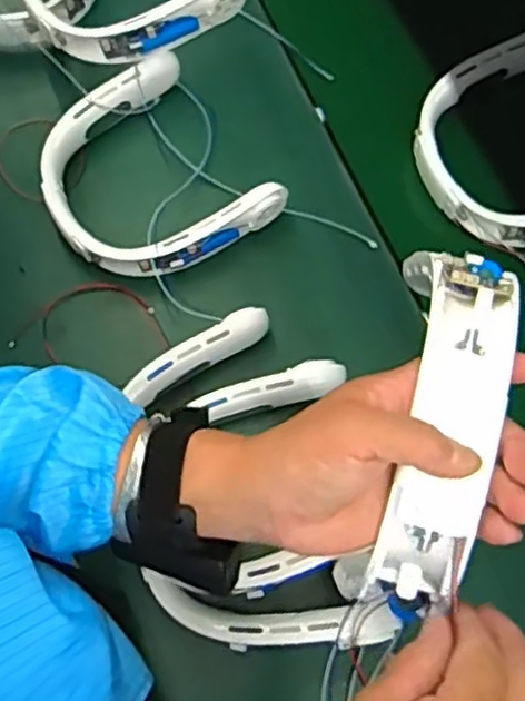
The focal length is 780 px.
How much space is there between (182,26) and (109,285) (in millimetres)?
278

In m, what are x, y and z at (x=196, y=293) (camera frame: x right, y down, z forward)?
(-0.069, -0.061, 0.793)

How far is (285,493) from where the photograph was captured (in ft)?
1.210

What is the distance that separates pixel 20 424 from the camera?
1.331 ft

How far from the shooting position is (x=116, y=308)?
0.769 metres

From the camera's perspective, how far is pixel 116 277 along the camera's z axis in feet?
2.526

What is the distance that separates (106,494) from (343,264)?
447 millimetres

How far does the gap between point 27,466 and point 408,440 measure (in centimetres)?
19.4

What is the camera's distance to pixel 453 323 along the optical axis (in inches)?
15.83

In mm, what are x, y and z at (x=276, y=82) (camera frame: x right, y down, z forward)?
(15, -301, 847)

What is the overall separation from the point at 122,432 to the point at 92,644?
0.338ft

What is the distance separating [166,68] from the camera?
0.802 m

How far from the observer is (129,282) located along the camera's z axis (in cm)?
77.2

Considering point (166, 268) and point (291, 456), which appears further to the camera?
point (166, 268)

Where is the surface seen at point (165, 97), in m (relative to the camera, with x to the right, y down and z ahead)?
(-0.109, -0.284, 0.841)

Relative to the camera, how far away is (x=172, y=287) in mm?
793

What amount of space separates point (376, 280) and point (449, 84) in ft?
0.748

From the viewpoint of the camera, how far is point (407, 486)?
14.97 inches

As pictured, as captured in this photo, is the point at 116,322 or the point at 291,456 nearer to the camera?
the point at 291,456

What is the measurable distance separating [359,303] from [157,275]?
0.670ft
